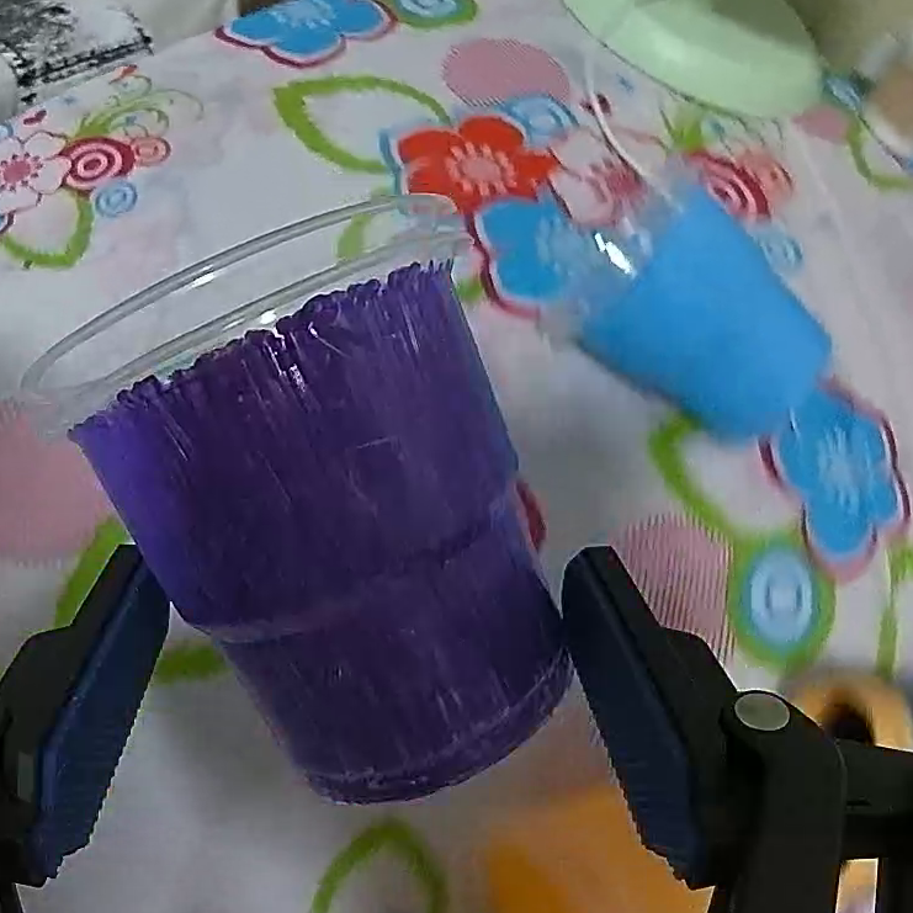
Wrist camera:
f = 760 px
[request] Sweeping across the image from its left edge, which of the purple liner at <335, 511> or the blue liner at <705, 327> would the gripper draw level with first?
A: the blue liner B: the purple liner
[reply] B: the purple liner
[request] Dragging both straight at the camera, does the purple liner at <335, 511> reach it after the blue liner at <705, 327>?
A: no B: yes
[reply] A: no
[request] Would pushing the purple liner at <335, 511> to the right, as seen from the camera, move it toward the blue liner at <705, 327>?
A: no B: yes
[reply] B: yes
